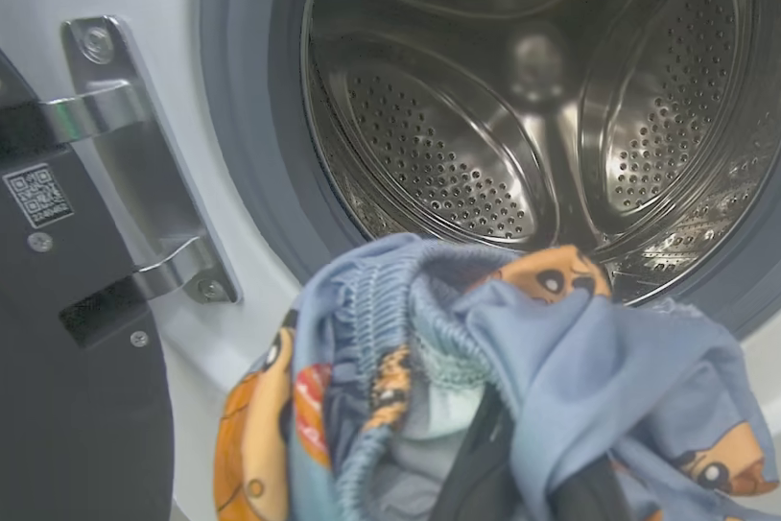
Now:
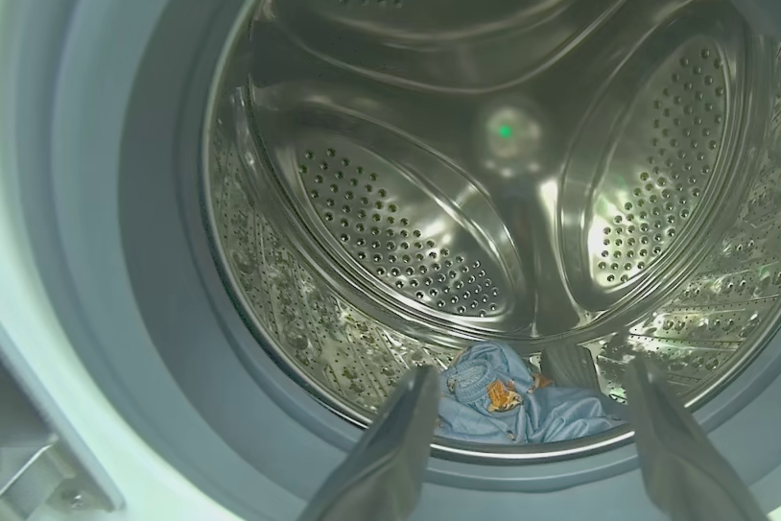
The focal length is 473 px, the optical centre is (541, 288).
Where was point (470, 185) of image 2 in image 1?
[501, 107]
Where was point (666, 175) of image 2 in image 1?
[679, 101]
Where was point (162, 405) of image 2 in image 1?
[280, 206]
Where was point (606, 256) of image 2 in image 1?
[623, 181]
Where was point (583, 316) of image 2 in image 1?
[602, 238]
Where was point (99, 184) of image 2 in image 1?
[255, 23]
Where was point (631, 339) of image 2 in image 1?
[645, 256]
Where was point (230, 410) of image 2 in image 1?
[322, 228]
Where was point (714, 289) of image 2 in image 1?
[720, 205]
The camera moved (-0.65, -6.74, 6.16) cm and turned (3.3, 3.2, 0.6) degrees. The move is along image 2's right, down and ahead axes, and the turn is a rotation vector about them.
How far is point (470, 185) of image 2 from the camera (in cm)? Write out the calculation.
In image 1: (501, 107)
Lens distortion: small
With the camera's turn undone = (501, 107) rotated by (-3.3, -3.2, -0.6) degrees = (474, 137)
Shift in y = 137 - 185 = -48 px
Pixels from centre = 137 - 288 = -151 px
Depth = (focal length × move down - pixels from centre × move ahead) / shift = (473 × (-6.74) - (-151) × 6.16) / (-48) = (-3188.02 - (-930.16)) / (-48) = -2257.86 / (-48) = 47.0 cm
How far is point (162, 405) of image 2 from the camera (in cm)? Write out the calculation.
In image 1: (280, 206)
Lens distortion: too large to triangulate
Depth by eye ≈ 16.3 cm
